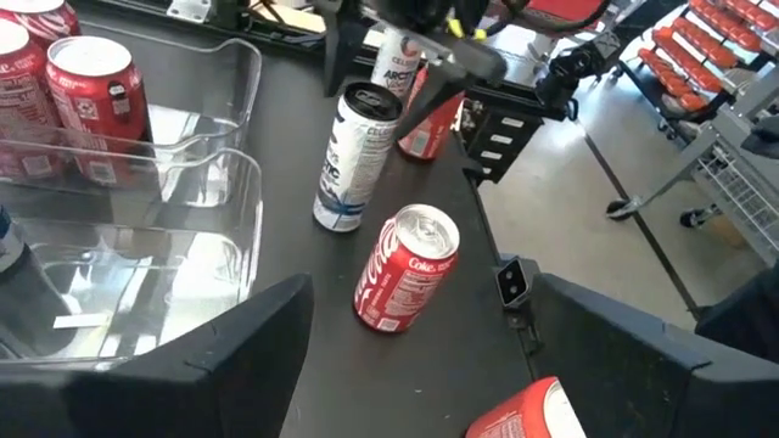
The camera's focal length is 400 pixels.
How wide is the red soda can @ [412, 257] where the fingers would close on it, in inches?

The real-world width of the red soda can @ [412, 257] is close to 2.4 inches.

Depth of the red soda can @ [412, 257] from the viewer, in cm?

The depth of the red soda can @ [412, 257] is 30.1 centimeters.

